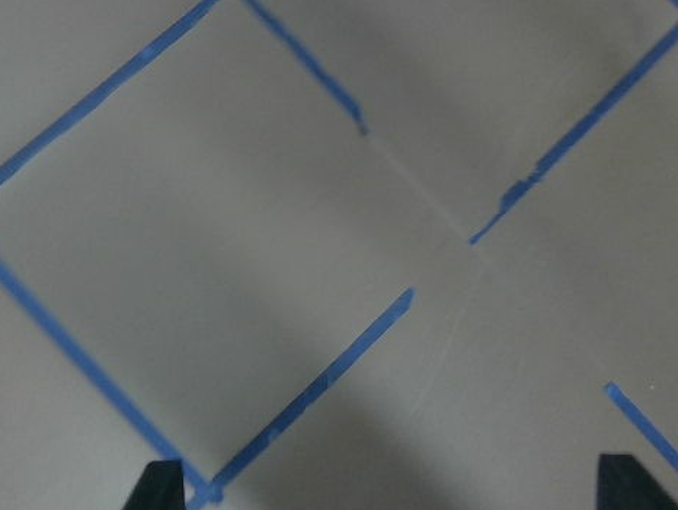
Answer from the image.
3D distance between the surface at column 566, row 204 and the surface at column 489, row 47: 124 mm
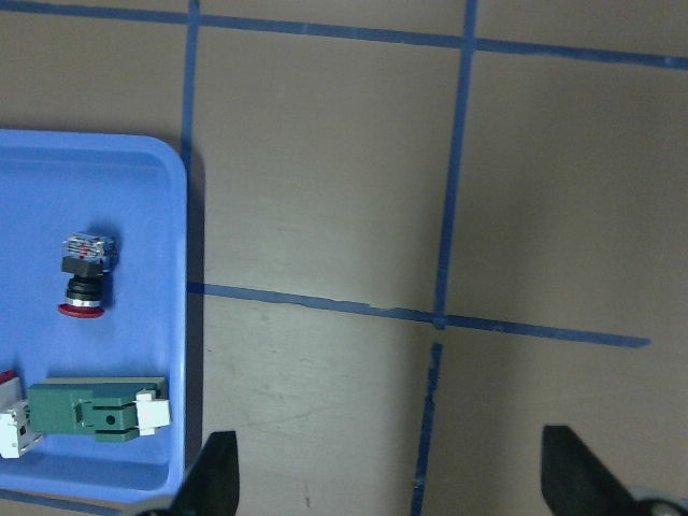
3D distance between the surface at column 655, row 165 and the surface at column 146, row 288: 462 mm
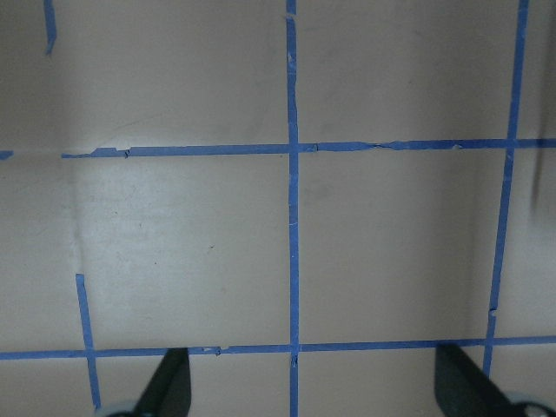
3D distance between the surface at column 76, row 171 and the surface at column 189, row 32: 192 mm
